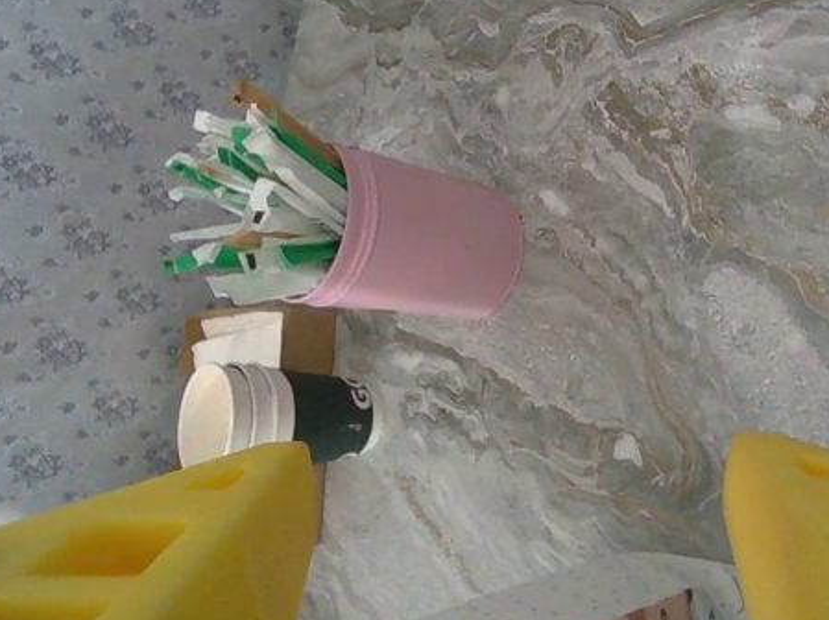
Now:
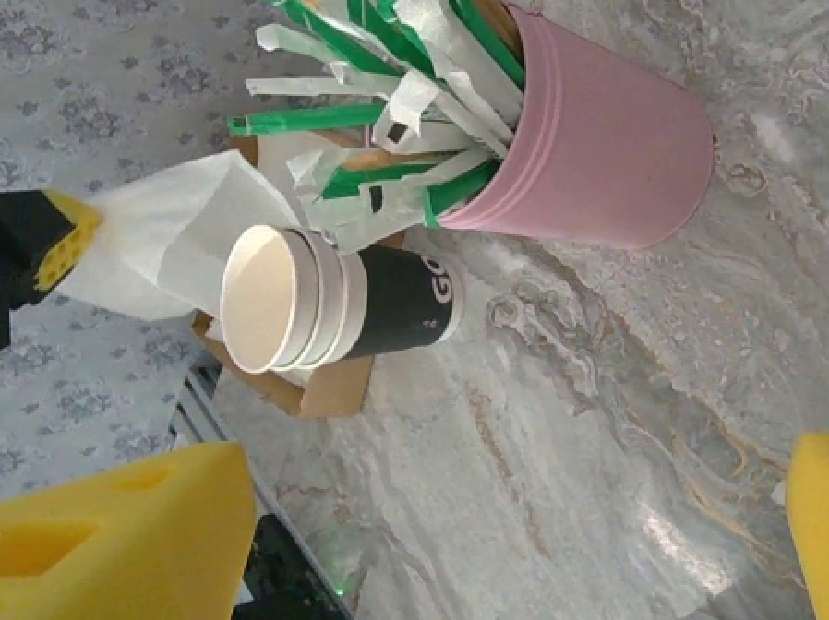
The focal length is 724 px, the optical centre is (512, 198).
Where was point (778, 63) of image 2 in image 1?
[545, 154]
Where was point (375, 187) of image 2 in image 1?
[249, 254]
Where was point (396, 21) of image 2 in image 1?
[247, 154]
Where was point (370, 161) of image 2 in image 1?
[243, 239]
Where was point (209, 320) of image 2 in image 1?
hidden
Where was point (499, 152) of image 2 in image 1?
[337, 230]
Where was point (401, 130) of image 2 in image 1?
[260, 215]
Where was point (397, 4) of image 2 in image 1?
[244, 142]
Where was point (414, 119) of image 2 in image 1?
[264, 204]
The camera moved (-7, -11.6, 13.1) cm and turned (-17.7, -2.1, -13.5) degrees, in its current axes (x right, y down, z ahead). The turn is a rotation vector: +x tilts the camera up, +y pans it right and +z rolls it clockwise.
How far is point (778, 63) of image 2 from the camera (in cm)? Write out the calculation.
Match in image 1: (545, 154)
Lens distortion: small
Corrected for the turn = (545, 154) rotated by (17.7, 2.1, 13.5) degrees = (612, -68)
Parallax in x = 612 - 778 = -166 px
Pixels from centre = 612 - 512 = 100 px
Depth = (focal length · move right - pixels from centre · move ahead) / parallax = (724 · (-7) - 100 · 13.1) / (-166) = (-5068 - 1310) / (-166) = -6378 / (-166) = 38.4 cm
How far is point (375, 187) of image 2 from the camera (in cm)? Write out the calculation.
Match in image 1: (249, 254)
Lens distortion: small
Corrected for the turn = (249, 254) rotated by (17.7, 2.1, 13.5) degrees = (290, -33)
Parallax in y = -33 - 187 = -220 px
Pixels from centre = -33 - 198 = -231 px
Depth = (focal length · move down - pixels from centre · move ahead) / parallax = (724 · (-11.6) - (-231) · 13.1) / (-220) = (-8398.4 - (-3026.1)) / (-220) = -5372.3 / (-220) = 24.4 cm
